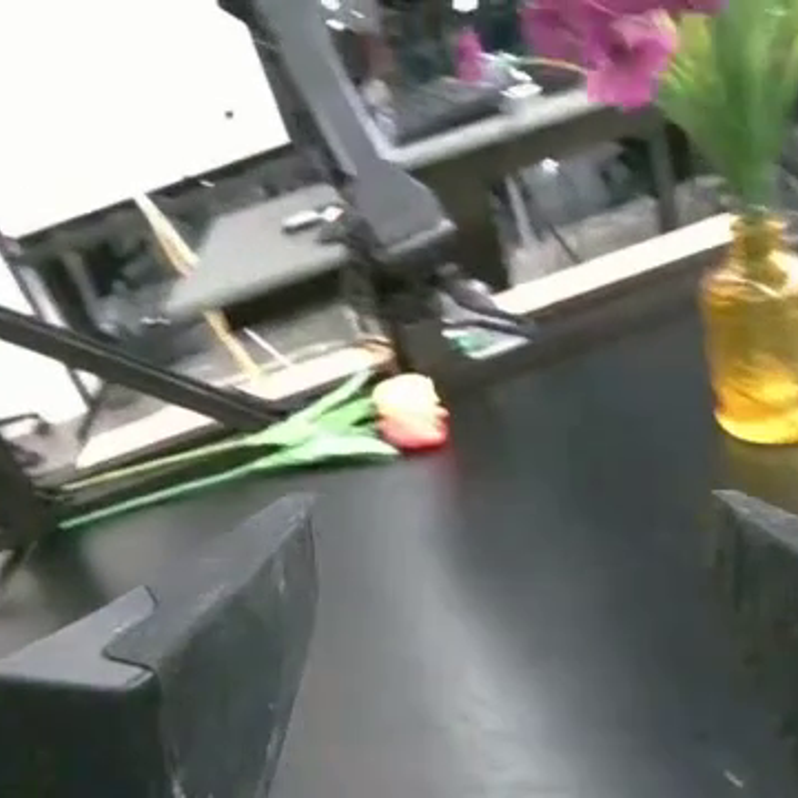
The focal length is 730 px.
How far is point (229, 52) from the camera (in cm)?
285.0
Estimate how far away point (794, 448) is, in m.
0.418
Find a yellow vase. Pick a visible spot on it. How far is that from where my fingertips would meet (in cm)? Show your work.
Where the fingertips would meet: at (530, 526), depth: about 10.9 cm
Yellow vase: at (763, 298), depth: about 38.7 cm
Ahead = object depth - fingertip depth = 38.7 - 10.9 = 27.8 cm
Right of the fingertips: about 15.2 cm
Down from the fingertips: about -7.5 cm
Distance = sqrt(ahead^2 + right^2 + down^2) = sqrt(27.8^2 + 15.2^2 + (-7.5)^2) = 32.6 cm
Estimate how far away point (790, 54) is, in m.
0.320
